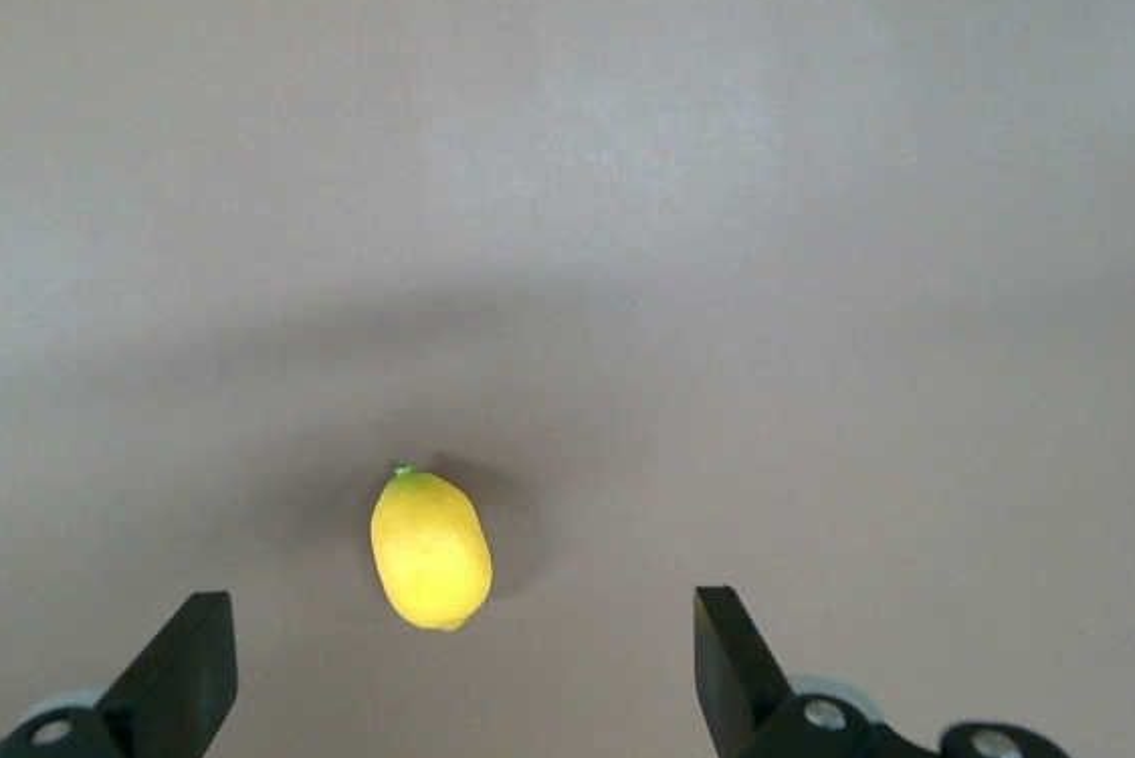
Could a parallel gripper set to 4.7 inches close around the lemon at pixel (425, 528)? yes
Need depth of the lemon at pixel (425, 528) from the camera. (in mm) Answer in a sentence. In camera coordinates, the lemon at pixel (425, 528) has a depth of 414 millimeters.
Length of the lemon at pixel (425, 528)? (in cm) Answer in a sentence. At full length, the lemon at pixel (425, 528) measures close to 9.1 centimeters.
